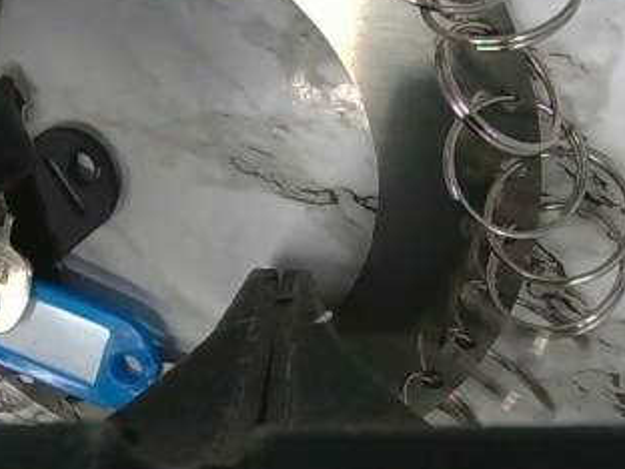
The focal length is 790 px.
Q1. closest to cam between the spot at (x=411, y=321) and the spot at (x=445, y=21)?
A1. The spot at (x=445, y=21)

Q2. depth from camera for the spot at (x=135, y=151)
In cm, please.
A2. 15.3 cm

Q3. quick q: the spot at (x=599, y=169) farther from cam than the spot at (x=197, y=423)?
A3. Yes

